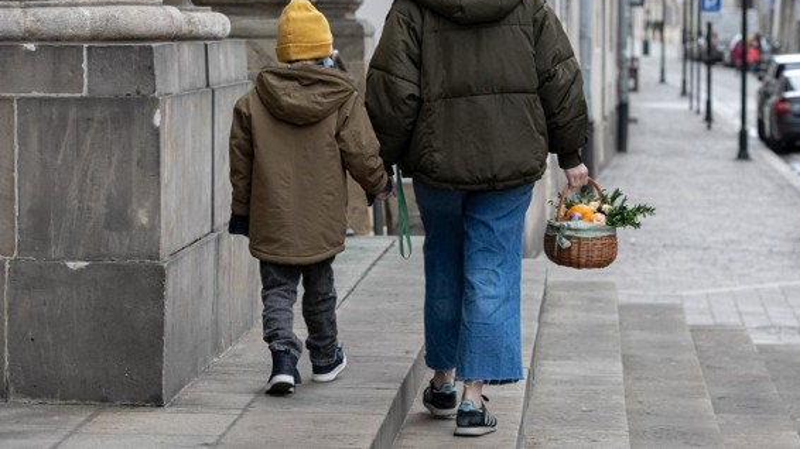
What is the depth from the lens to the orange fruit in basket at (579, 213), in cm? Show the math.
Opposite edges: (567, 211), (593, 213)
True span across the line of sight ~ 9.1 cm
Span in the image = sqrt((593 - 567)**2 + (213 - 211)**2) = 26 px
Focal length ~ 2200 px
Depth = focal length * true span / span in the image = 2200 * 9.1 / 26 = 770.0 cm
